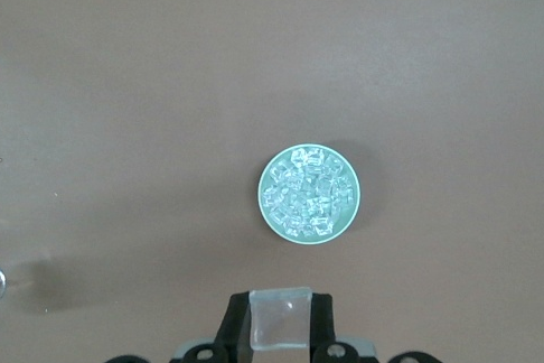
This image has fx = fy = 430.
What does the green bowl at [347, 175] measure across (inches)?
approximately 5.3 inches

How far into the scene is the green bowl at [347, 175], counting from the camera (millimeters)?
approximately 578 millimeters

